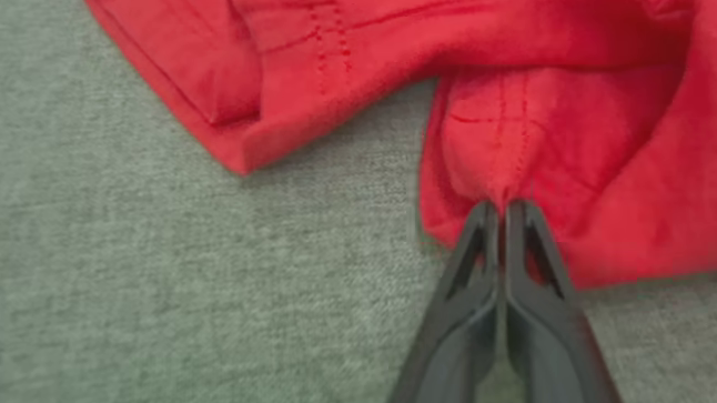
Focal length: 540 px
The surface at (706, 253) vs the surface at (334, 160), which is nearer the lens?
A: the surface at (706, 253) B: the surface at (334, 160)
A: the surface at (706, 253)
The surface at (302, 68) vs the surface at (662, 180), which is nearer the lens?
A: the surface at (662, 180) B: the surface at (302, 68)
A: the surface at (662, 180)
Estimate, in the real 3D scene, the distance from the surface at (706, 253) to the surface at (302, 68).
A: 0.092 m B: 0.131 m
A: 0.092 m
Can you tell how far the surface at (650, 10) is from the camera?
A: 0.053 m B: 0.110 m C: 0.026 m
B: 0.110 m
